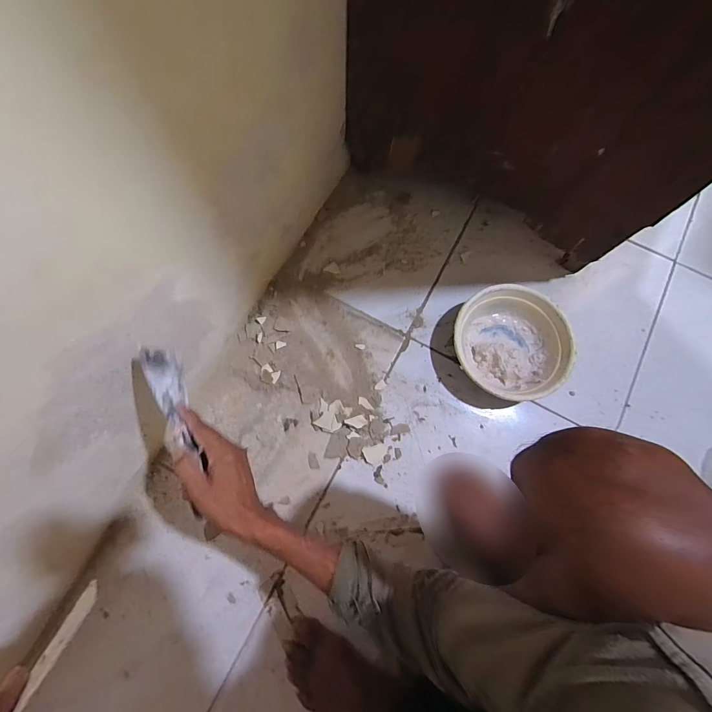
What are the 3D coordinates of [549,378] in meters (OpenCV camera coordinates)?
(0.328, 0.039, 0.614)

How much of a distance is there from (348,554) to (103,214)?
40.0cm

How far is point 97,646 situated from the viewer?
544 millimetres

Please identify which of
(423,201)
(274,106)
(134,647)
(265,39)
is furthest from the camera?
(423,201)

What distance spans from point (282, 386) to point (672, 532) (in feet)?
1.778

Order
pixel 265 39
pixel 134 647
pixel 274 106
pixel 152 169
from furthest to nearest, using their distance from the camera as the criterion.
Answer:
pixel 134 647 > pixel 274 106 > pixel 265 39 > pixel 152 169

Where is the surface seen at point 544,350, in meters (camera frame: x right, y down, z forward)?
(0.339, -0.010, 0.652)

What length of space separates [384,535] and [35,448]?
18.54 inches

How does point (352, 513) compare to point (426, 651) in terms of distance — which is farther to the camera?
point (352, 513)

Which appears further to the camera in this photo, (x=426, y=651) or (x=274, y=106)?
(x=274, y=106)

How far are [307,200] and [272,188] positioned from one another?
13.4 cm

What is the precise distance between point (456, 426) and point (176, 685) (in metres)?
0.580

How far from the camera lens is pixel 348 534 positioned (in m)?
0.584

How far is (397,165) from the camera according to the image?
2.198 feet

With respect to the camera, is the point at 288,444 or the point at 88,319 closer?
the point at 88,319

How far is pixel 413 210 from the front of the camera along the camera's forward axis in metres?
0.747

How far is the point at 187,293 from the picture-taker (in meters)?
0.461

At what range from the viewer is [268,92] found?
434 mm

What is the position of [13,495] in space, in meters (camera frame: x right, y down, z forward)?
(-0.340, 0.138, 0.359)

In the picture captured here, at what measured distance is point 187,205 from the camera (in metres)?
0.394

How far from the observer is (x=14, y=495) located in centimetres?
36.0

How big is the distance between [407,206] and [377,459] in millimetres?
503

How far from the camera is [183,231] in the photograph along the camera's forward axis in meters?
0.406
